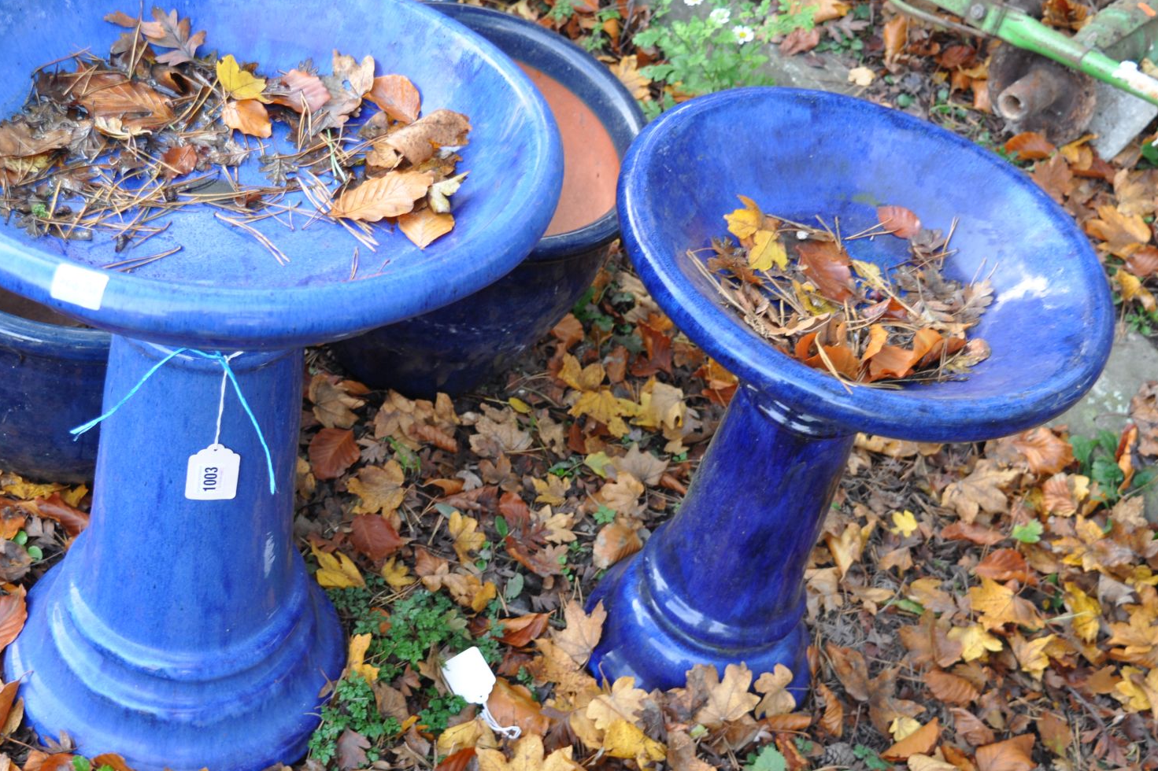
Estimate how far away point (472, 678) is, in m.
2.357
